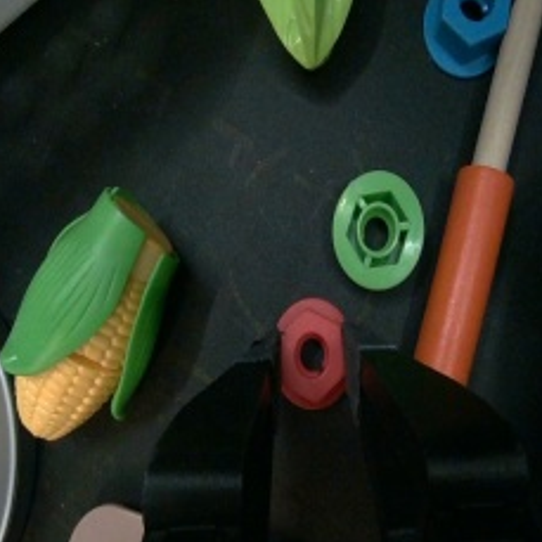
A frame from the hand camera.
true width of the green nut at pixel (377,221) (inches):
1.2
